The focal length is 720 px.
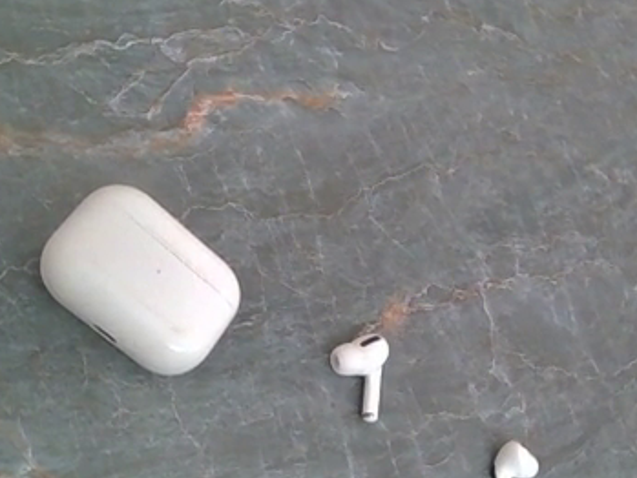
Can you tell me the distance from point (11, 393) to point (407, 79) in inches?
9.51

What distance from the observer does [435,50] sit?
0.389m

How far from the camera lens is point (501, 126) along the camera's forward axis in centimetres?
40.0

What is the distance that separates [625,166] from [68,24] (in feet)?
1.190

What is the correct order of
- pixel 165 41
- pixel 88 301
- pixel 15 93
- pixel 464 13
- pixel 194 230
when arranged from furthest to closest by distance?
pixel 464 13
pixel 165 41
pixel 194 230
pixel 15 93
pixel 88 301

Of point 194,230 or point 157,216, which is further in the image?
point 194,230

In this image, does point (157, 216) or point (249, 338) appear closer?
point (157, 216)

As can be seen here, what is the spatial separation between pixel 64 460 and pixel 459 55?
11.64 inches

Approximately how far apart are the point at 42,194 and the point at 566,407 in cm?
26.2

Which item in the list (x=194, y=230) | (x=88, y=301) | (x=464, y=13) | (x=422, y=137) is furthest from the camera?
(x=464, y=13)

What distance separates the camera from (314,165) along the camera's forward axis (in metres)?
0.307

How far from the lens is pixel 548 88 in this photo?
0.447 meters

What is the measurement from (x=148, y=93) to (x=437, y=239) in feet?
0.474

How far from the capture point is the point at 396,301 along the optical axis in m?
0.307

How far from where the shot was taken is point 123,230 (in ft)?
0.726

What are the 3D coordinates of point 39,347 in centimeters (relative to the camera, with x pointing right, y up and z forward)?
(-8.3, -3.2, 21.5)

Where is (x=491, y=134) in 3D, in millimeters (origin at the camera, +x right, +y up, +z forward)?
(95, 57, 393)

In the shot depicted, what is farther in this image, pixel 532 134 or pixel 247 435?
pixel 532 134

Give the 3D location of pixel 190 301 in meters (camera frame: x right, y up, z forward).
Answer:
(-0.040, -0.020, 0.227)

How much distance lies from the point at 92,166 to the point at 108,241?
0.133 feet

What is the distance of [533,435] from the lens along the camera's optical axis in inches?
12.97

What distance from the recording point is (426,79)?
37.4cm

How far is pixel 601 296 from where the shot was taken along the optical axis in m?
0.405
